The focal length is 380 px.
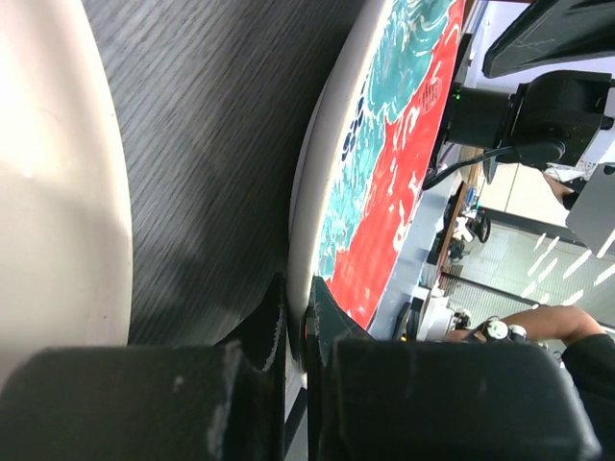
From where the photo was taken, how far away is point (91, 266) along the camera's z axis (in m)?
0.070

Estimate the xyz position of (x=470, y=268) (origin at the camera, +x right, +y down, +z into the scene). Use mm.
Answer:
(1704, 377, 3956)

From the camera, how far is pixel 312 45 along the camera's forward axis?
0.136 metres

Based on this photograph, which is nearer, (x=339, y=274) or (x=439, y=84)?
(x=339, y=274)

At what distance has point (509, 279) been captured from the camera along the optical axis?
3806 millimetres

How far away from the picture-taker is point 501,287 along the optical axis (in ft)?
12.560

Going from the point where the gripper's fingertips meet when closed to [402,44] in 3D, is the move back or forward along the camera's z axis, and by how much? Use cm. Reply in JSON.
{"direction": "forward", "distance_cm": 2.5}

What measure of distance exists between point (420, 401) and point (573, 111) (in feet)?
1.378

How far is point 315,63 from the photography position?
14.3cm

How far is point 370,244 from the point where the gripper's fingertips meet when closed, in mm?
92

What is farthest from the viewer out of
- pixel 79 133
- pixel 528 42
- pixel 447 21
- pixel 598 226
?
pixel 598 226

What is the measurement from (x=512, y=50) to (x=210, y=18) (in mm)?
146

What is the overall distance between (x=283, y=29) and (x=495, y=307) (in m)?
4.247

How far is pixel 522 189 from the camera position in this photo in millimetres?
3651

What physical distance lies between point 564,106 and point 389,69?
0.920 feet

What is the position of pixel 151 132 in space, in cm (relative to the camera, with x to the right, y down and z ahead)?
(-3.5, -2.2, 8.4)

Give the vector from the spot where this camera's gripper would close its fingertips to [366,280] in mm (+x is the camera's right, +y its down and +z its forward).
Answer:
(40, 12, 87)

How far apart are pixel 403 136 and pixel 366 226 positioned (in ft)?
0.189

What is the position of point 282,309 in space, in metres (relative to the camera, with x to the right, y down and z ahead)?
(-0.007, 0.021, 0.104)

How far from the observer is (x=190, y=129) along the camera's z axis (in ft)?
0.309

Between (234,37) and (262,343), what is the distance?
0.078 meters

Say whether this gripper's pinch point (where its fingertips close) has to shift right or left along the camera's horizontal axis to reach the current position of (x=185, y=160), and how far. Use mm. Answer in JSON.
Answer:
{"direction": "left", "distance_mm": 28}

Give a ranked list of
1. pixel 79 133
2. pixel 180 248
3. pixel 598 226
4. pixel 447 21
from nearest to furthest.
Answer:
pixel 79 133 < pixel 180 248 < pixel 447 21 < pixel 598 226

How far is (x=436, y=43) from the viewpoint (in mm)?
210

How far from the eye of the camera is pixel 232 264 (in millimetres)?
131

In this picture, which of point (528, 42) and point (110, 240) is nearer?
point (110, 240)

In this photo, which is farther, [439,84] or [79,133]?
[439,84]
